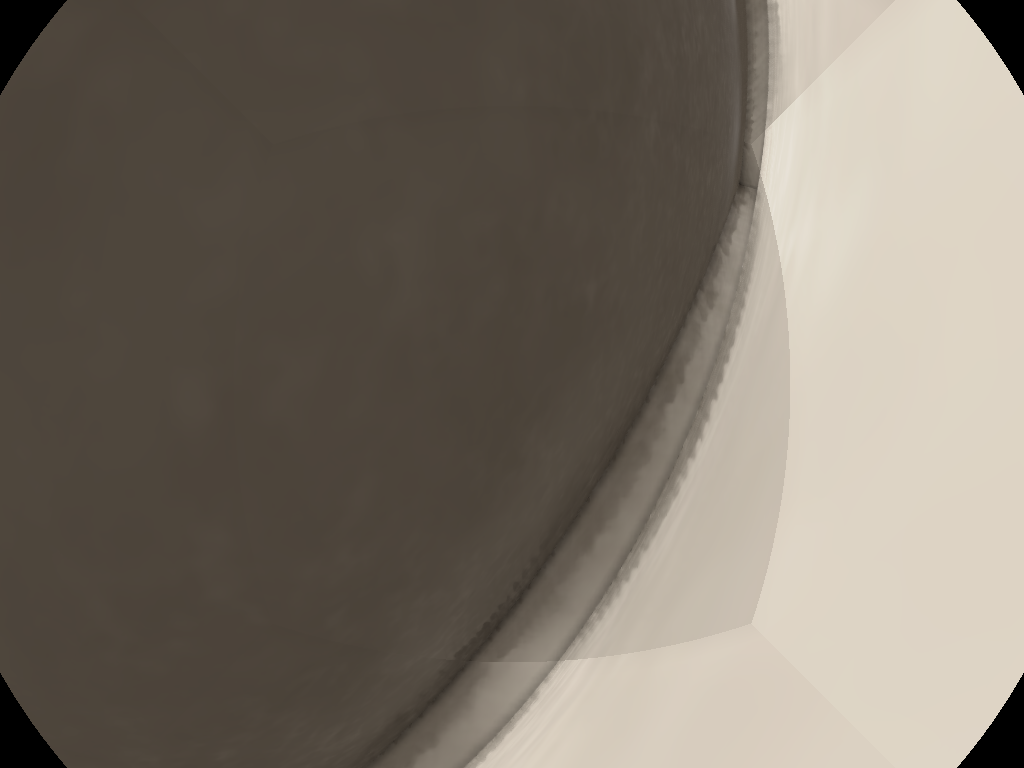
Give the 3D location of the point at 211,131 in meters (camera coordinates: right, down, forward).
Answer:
(-0.162, -0.136, 0.106)

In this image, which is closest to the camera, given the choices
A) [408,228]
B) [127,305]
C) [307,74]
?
[127,305]

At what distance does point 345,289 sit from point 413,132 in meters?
0.131

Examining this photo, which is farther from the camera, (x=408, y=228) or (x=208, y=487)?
(x=408, y=228)

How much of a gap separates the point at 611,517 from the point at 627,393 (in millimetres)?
484

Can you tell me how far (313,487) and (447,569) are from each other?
361 mm

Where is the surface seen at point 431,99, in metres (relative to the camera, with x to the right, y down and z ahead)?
(-0.062, -0.221, 0.208)

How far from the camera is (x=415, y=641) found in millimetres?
551

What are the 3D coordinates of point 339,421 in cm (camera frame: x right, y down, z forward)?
(-14.2, 3.1, 26.7)

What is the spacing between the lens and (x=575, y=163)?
39.8cm

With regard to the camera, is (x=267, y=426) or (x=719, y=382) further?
(x=719, y=382)

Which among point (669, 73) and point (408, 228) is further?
point (669, 73)

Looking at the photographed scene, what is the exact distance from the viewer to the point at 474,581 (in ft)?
2.190

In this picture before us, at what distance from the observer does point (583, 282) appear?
1.796 ft

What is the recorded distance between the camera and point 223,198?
0.132m

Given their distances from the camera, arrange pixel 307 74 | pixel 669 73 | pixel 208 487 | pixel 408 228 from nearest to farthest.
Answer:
pixel 307 74, pixel 208 487, pixel 408 228, pixel 669 73

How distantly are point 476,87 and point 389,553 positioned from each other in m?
0.509

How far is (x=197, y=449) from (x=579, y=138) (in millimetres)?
518

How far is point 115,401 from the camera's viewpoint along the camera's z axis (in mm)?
110

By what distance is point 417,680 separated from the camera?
2.153 ft

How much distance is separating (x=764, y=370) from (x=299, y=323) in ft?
0.848

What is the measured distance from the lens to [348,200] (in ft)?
0.658

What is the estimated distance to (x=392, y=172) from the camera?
0.712 ft
